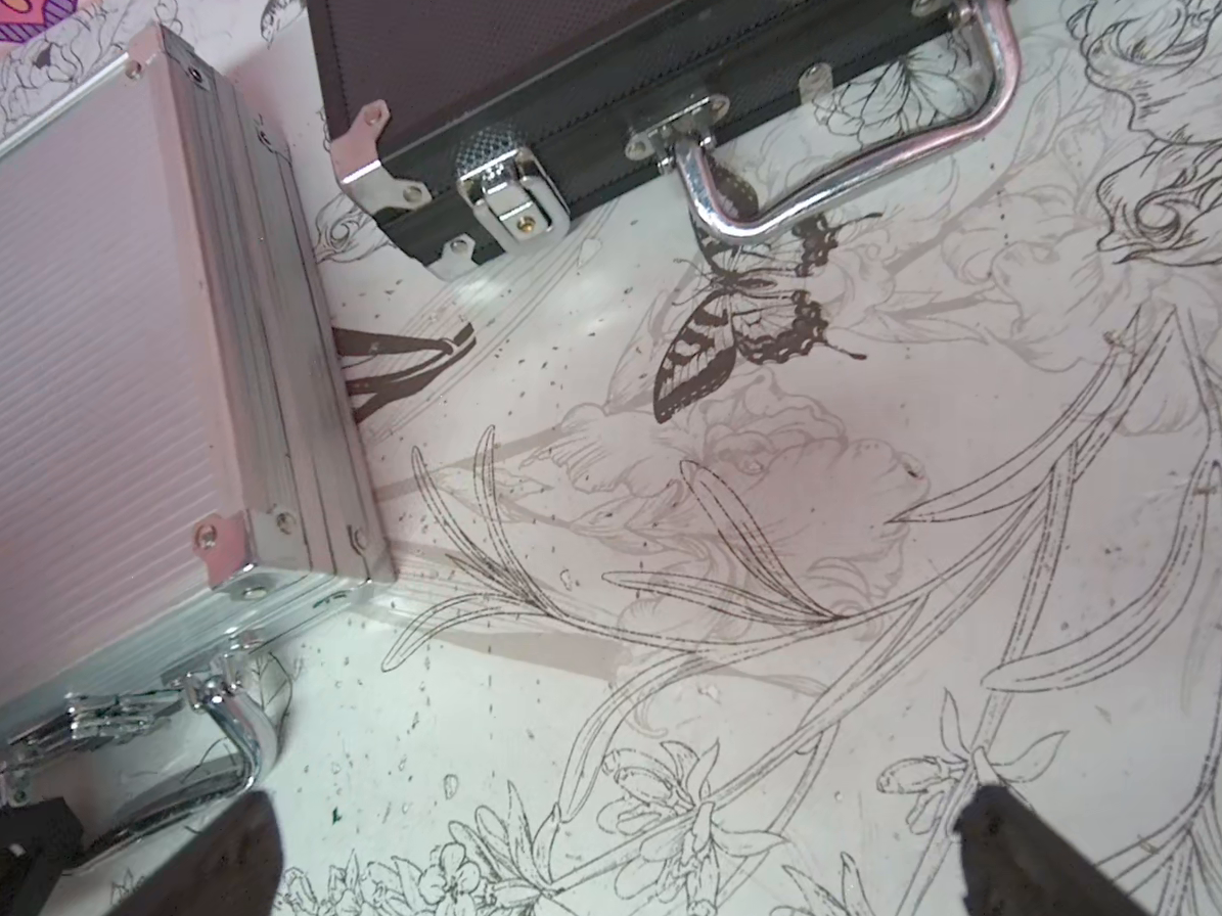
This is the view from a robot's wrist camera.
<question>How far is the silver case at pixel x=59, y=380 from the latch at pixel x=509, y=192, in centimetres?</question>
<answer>17.2</answer>
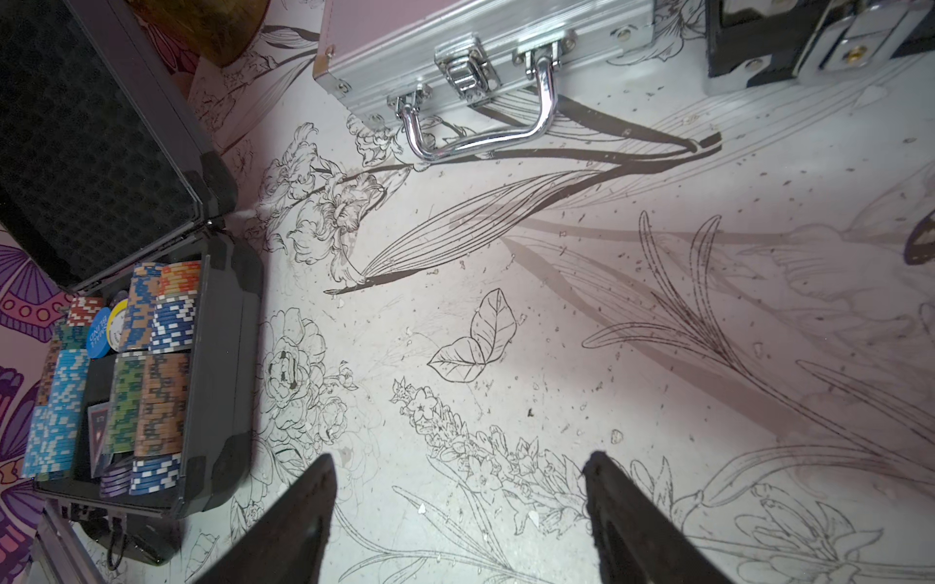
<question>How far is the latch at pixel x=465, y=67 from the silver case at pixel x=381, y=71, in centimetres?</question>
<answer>5.9</answer>
